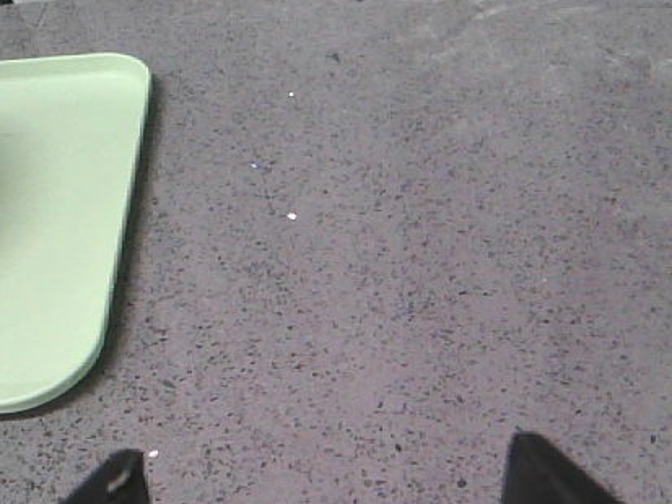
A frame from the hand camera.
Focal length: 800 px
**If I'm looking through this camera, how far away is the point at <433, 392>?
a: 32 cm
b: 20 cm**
a

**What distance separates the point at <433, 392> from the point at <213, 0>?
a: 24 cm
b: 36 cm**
b

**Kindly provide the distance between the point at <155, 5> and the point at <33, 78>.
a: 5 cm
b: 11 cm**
b

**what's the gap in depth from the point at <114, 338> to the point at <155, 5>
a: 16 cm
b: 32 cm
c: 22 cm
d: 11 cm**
c

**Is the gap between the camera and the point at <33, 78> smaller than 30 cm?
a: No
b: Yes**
a

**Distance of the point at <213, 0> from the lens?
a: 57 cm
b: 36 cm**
a

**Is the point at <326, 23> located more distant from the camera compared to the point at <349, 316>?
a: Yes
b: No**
a

